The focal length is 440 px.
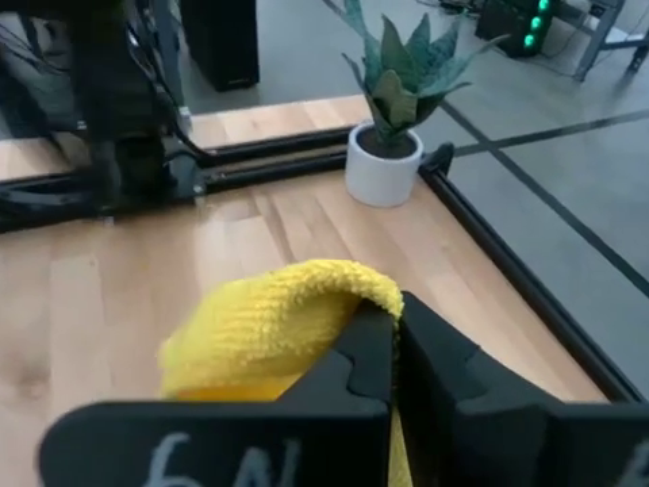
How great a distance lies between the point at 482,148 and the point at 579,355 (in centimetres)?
200.5

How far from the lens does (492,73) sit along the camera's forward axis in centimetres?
292.4

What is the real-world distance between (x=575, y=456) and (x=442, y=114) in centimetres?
264.1

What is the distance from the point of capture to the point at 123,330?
0.440m

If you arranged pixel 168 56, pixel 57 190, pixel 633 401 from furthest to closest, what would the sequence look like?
1. pixel 168 56
2. pixel 57 190
3. pixel 633 401

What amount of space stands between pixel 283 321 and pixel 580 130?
2882mm

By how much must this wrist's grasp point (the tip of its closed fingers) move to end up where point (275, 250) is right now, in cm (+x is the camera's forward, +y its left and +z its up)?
(41.9, 7.4, 1.0)

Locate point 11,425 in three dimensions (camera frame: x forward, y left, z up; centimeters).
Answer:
(37.3, 25.6, -14.9)

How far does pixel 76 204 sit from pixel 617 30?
12.593 ft

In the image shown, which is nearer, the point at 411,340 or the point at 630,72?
the point at 411,340

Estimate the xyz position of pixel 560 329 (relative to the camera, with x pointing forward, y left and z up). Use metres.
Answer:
(0.460, -0.254, -0.092)

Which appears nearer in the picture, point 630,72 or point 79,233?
point 79,233

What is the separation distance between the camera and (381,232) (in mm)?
562

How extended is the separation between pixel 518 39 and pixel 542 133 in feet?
3.496

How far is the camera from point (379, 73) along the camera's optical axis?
498 mm

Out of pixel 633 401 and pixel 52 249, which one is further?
pixel 52 249

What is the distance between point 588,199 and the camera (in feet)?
6.626

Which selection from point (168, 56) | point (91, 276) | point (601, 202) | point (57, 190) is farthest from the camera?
point (601, 202)

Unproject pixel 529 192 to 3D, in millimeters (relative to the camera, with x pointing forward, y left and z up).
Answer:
(2022, -966, 239)

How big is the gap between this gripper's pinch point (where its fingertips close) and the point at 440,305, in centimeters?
39.8

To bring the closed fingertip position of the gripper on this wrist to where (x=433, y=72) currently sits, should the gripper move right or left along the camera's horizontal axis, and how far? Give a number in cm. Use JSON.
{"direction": "right", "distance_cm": 11.3}

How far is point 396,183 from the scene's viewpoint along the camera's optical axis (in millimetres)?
572

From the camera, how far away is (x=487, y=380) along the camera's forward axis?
6.3 centimetres

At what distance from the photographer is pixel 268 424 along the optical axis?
36mm

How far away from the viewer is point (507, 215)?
190.2cm

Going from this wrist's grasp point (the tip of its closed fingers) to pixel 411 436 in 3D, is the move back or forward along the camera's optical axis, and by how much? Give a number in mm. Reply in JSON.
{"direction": "back", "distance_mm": 27}

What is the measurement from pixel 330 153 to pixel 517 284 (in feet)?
1.032
